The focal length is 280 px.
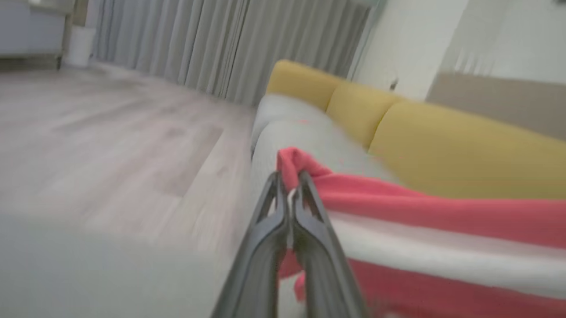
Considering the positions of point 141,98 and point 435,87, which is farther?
point 141,98

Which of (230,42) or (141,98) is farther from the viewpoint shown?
(230,42)

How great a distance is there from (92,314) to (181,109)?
7.689ft

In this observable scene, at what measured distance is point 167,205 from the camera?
1.074 m

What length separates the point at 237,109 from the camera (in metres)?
3.158

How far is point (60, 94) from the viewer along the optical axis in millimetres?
1826

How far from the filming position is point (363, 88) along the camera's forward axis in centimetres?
209.6

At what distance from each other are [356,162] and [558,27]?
134.6 cm

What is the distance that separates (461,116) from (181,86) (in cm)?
305.6

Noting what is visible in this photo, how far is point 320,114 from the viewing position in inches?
84.33

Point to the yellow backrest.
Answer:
(497, 156)

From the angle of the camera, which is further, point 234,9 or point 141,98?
point 234,9

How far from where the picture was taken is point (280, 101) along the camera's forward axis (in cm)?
218.6

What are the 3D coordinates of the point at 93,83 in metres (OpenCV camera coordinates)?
(-1.529, -0.607, 2.279)

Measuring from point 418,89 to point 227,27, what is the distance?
7.719 ft

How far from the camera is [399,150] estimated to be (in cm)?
129.6

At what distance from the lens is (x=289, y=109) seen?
195.2 cm

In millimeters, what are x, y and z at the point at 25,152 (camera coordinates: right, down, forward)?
(-1007, -24, 1096)
